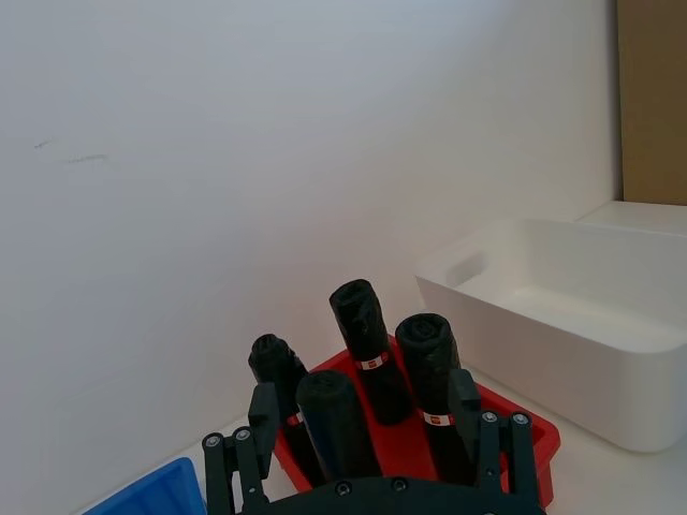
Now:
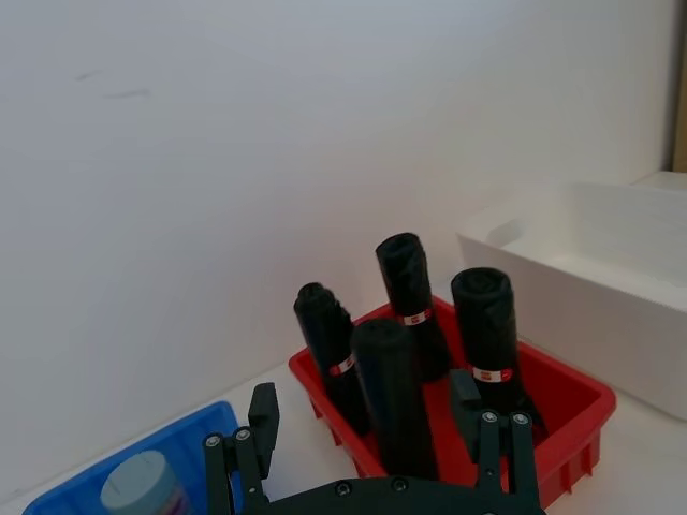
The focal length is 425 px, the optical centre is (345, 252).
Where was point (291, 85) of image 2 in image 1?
[246, 141]
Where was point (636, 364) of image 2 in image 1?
[582, 398]
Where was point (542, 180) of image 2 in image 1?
[499, 216]
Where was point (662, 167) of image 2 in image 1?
[614, 197]
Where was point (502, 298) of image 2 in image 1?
[442, 345]
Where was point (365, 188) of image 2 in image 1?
[325, 233]
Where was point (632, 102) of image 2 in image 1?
[579, 138]
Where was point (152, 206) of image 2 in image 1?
[111, 264]
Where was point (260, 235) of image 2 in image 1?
[221, 285]
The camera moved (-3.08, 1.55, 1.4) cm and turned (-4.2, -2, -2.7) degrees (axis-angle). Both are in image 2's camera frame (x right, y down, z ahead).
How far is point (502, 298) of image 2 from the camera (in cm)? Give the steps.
Match in image 1: (442, 345)
Lens distortion: small
With the camera's turn undone = (442, 345) rotated by (4.2, 2, 2.7) degrees = (453, 318)
Shift in x = 453 - 502 = -49 px
Pixels from centre = 453 - 345 = 108 px
Depth = (focal length * move right - pixels from centre * move ahead) / shift = (425 * (-3.08) - 108 * 1.4) / (-49) = (-1309 - 151.2) / (-49) = -1460.2 / (-49) = 29.8 cm
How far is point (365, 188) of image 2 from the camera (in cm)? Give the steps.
Match in image 1: (325, 233)
Lens distortion: small
With the camera's turn undone = (325, 233) rotated by (4.2, 2, 2.7) degrees = (341, 201)
Shift in x = 341 - 365 = -24 px
Pixels from centre = 341 - 345 = -4 px
Depth = (focal length * move right - pixels from centre * move ahead) / shift = (425 * (-3.08) - (-4) * 1.4) / (-24) = (-1309 - (-5.6)) / (-24) = -1303.4 / (-24) = 54.3 cm
